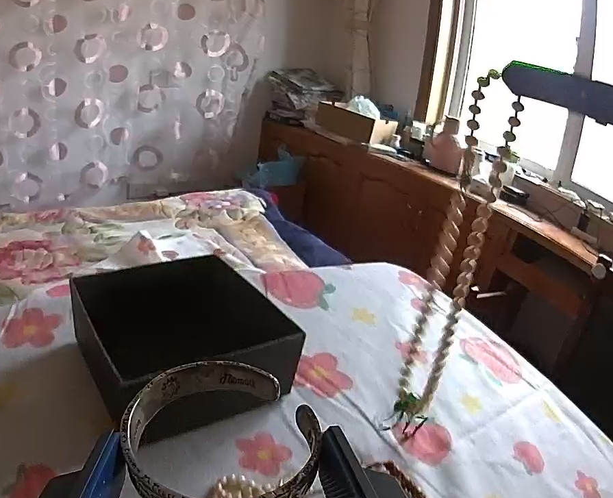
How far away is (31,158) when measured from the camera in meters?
1.652

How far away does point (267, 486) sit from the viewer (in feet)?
0.708

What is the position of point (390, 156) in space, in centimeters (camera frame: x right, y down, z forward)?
(38.0, -41.5, 182.7)

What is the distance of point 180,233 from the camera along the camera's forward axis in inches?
47.57

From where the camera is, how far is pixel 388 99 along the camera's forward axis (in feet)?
7.130

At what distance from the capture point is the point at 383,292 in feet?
1.602

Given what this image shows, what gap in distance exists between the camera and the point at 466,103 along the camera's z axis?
1.981m

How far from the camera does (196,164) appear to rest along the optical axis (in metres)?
2.175

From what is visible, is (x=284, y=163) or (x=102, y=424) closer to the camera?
(x=102, y=424)

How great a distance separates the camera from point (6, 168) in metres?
1.585

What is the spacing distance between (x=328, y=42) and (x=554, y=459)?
246.3 centimetres

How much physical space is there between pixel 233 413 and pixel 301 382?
0.228 feet

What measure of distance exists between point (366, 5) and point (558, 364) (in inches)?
77.76

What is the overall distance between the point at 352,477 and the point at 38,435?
0.220m

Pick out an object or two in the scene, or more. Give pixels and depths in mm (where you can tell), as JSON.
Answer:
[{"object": "necklace", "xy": [464, 247]}, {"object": "silver cuff bracelet", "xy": [218, 460]}, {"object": "wooden sideboard", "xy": [430, 185], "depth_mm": 1566}, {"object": "open black box", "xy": [187, 326], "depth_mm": 340}]

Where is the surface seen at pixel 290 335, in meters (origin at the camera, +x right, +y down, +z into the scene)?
(-0.010, 0.055, 0.266)

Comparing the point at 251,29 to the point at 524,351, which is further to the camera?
the point at 251,29

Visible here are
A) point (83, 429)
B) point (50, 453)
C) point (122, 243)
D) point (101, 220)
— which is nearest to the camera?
point (50, 453)
